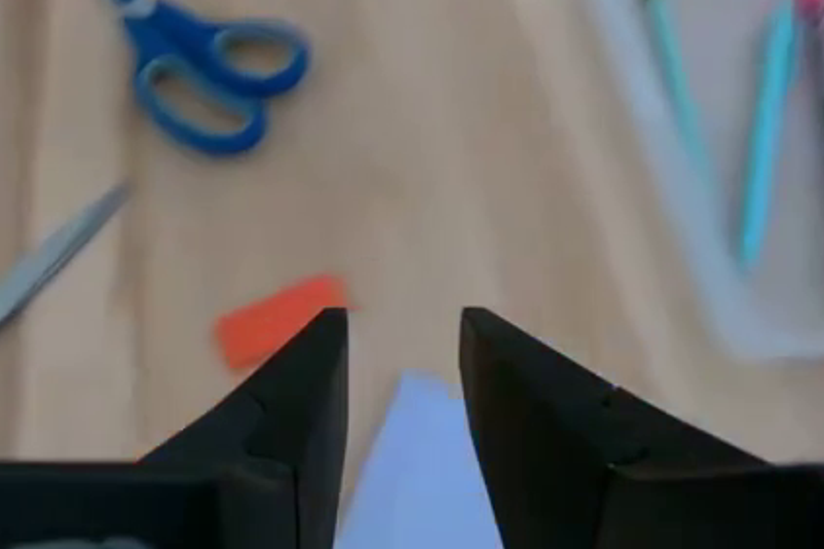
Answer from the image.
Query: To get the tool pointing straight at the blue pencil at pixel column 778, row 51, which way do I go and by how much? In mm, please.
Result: 185mm right and 30mm up.
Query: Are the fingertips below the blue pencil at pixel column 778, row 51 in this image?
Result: Yes.
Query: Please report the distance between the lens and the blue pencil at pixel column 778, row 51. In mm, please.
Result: About 281mm.
